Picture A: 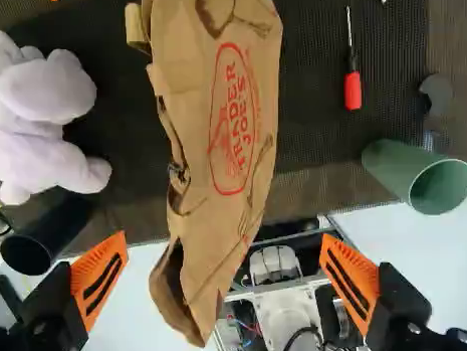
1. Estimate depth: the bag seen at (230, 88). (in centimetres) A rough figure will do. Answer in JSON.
{"answer_cm": 30}
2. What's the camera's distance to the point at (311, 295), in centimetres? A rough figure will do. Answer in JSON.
{"answer_cm": 71}
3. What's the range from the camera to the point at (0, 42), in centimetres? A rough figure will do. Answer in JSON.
{"answer_cm": 31}
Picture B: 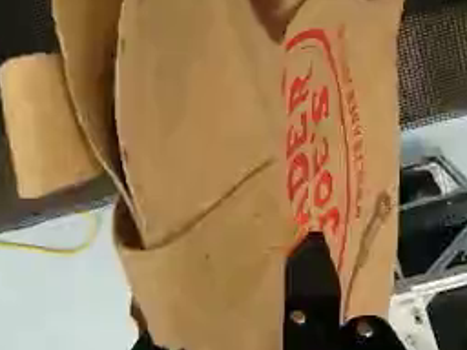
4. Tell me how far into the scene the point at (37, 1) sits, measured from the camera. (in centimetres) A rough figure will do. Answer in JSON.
{"answer_cm": 48}
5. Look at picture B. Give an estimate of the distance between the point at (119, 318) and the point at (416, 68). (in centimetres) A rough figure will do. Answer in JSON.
{"answer_cm": 126}
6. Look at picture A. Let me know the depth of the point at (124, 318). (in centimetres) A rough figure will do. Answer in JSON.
{"answer_cm": 149}
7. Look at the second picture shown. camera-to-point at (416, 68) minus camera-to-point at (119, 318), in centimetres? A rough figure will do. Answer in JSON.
{"answer_cm": -98}
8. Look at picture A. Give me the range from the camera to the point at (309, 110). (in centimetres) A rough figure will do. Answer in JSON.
{"answer_cm": 48}
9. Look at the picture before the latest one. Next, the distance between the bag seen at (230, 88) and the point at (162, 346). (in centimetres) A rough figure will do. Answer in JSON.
{"answer_cm": 187}
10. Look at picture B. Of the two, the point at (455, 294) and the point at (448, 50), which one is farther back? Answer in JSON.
{"answer": "point at (455, 294)"}
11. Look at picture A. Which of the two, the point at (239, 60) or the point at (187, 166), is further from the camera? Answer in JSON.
{"answer": "point at (239, 60)"}
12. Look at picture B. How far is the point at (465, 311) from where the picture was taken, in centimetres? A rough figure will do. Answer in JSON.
{"answer_cm": 65}
